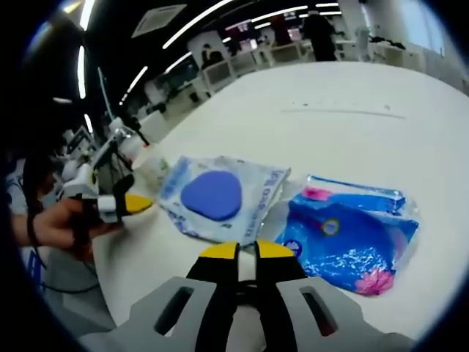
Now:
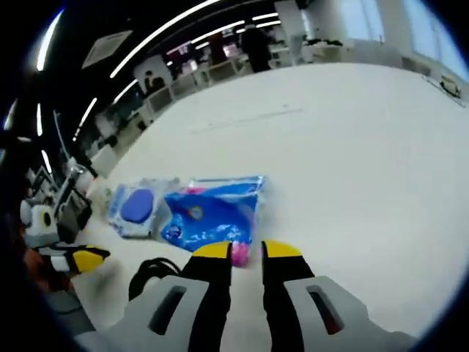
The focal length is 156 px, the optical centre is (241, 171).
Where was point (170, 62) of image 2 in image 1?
[227, 39]
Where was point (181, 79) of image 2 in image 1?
[240, 56]
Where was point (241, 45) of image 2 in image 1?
[303, 30]
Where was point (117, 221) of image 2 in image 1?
[174, 207]
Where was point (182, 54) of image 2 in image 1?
[242, 31]
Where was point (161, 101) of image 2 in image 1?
[219, 74]
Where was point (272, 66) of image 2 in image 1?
[338, 57]
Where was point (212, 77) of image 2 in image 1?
[274, 58]
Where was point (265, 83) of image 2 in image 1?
[351, 75]
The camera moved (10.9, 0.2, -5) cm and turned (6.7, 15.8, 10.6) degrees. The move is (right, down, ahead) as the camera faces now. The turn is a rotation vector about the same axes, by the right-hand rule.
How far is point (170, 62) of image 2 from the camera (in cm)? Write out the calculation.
Same point in image 1: (227, 39)
Lens distortion: too large to triangulate
Estimated depth ~ 268.1 cm
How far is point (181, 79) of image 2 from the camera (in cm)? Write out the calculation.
Same point in image 1: (240, 56)
Lens distortion: too large to triangulate
Estimated depth ~ 239.0 cm
